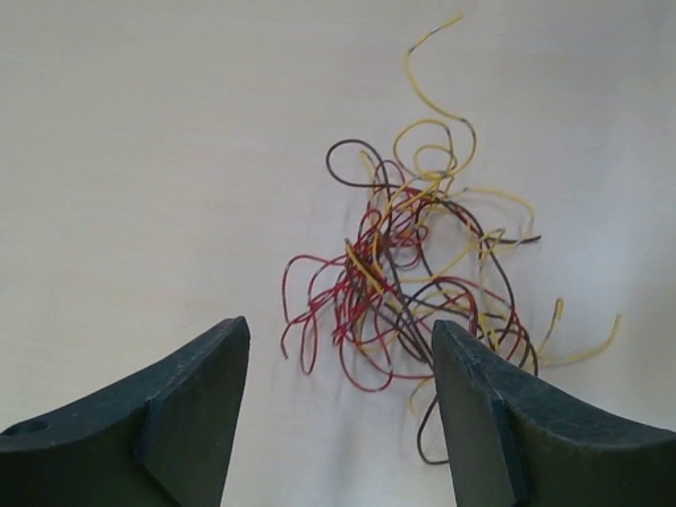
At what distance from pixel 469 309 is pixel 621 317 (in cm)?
8.0

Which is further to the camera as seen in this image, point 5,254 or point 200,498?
point 5,254

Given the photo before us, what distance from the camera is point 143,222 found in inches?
13.06

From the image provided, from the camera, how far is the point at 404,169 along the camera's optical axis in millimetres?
317

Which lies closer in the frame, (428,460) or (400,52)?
(428,460)

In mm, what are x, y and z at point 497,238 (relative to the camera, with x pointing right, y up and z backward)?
(91, 9, -293)

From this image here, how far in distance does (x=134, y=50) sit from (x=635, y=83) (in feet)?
1.120

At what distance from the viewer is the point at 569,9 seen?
340 mm

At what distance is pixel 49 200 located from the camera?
348mm

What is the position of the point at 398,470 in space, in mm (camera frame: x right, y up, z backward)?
(31, -111, -259)

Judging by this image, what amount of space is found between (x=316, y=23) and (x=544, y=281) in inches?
9.28

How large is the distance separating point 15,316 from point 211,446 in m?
0.264

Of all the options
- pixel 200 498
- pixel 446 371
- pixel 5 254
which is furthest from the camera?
pixel 5 254

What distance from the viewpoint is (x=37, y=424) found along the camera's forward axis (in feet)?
0.256

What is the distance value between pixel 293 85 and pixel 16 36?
0.227 m

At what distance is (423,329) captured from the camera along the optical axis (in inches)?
11.08

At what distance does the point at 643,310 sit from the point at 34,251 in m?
0.365

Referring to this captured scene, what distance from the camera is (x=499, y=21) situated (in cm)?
34.5

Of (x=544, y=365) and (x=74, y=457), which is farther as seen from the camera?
(x=544, y=365)

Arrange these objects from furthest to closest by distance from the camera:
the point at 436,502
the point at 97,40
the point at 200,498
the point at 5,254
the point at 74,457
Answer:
the point at 97,40
the point at 5,254
the point at 436,502
the point at 200,498
the point at 74,457

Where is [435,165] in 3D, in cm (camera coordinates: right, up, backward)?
(5.9, 5.3, -31.5)

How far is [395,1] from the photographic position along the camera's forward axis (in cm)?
36.4

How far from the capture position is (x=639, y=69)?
0.317 m
